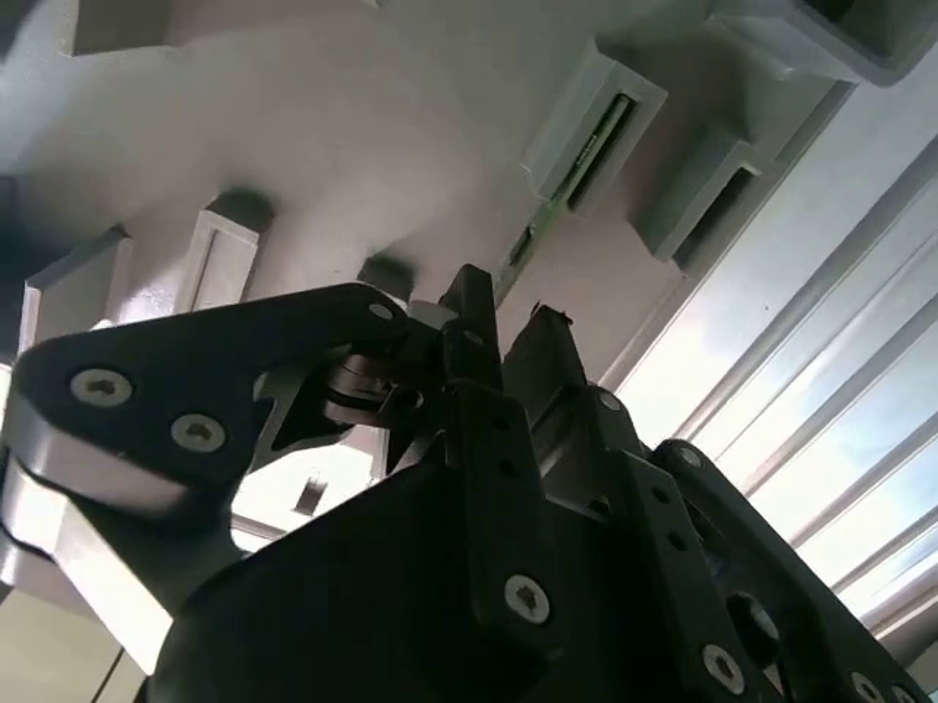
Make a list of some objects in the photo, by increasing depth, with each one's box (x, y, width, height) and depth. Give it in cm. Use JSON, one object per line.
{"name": "gray plastic slot holder", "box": [522, 41, 145, 174], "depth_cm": 13.8}
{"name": "gray plastic slot holder", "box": [636, 127, 133, 134], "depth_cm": 14.5}
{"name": "gray plastic slot holder", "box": [19, 226, 114, 127], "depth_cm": 16.7}
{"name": "gray plastic slot holder", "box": [173, 190, 101, 123], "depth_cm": 17.0}

